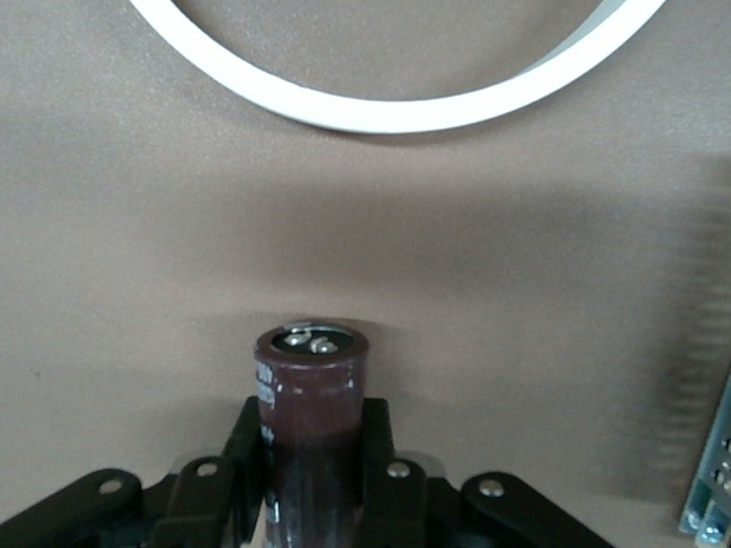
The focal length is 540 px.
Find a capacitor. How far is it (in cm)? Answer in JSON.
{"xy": [312, 363], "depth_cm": 12.4}
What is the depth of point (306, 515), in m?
0.13
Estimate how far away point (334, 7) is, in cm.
14.6
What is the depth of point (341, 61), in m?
0.15
